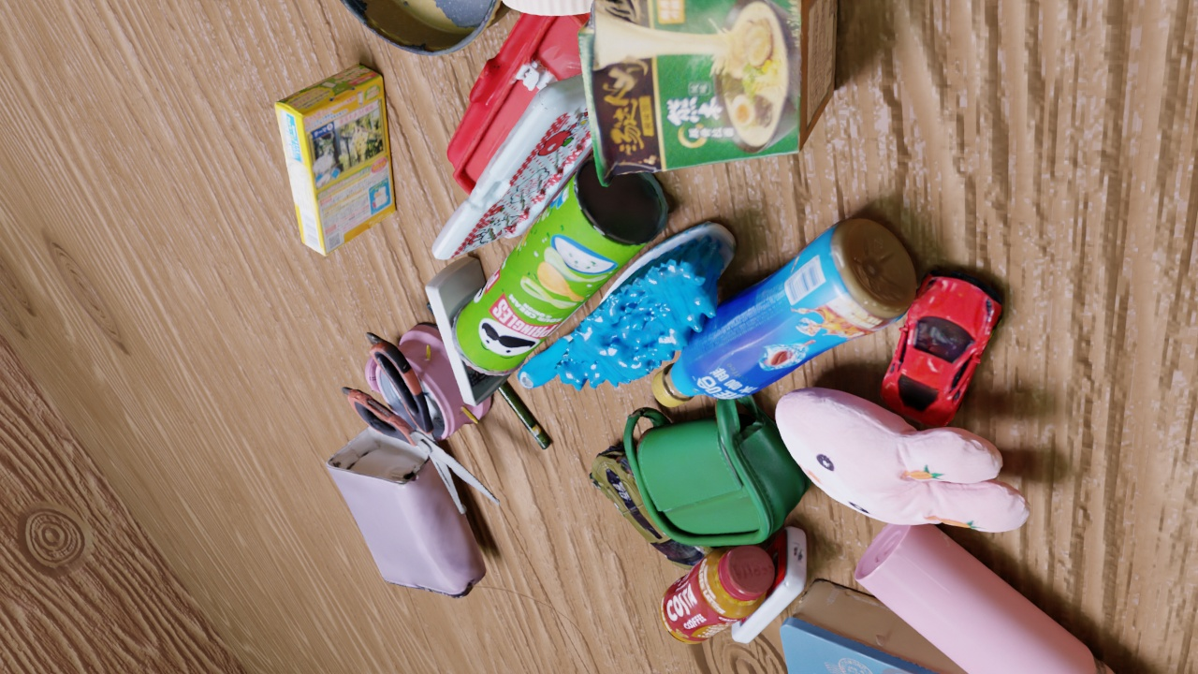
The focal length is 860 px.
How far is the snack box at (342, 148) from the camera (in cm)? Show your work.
Edge pixels: (326, 78), (356, 235)
True size: about 13.4 cm
Apparent size = sqrt((356 - 326)^2 + (235 - 78)^2) = 160 px
Distance = focal length * true size / apparent size = 860 * 13.4 / 160 = 72.0 cm
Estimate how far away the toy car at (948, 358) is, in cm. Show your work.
Edge pixels: (972, 276), (906, 418)
True size: about 9.3 cm
Apparent size = sqrt((972 - 906)^2 + (418 - 276)^2) = 157 px
Distance = focal length * true size / apparent size = 860 * 9.3 / 157 = 50.9 cm
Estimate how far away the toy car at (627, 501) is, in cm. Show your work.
Edge pixels: (599, 453), (694, 565)
True size: about 13.2 cm
Apparent size = sqrt((694 - 599)^2 + (565 - 453)^2) = 147 px
Distance = focal length * true size / apparent size = 860 * 13.2 / 147 = 77.2 cm
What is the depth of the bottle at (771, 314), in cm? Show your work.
Edge pixels: (659, 402), (905, 247)
True size: about 19.0 cm
Apparent size = sqrt((905 - 659)^2 + (402 - 247)^2) = 291 px
Distance = focal length * true size / apparent size = 860 * 19.0 / 291 = 56.2 cm
